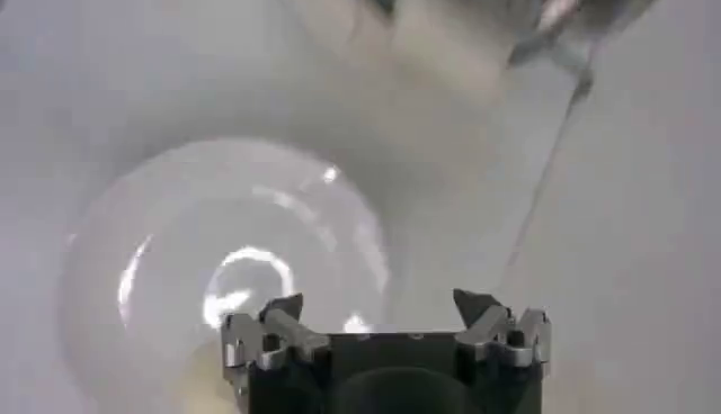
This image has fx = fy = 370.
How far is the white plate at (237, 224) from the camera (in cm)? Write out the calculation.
Physical size ≈ 30.1 cm
Edge pixels: (67, 358), (355, 189)
Size in pixels = sqrt((355 - 67)^2 + (358 - 189)^2) = 334 px
Distance = focal length * physical size / size in pixels = 370 * 30.1 / 334 = 33.3 cm
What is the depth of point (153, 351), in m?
0.354
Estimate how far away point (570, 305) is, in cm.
42.4
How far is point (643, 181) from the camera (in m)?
0.558
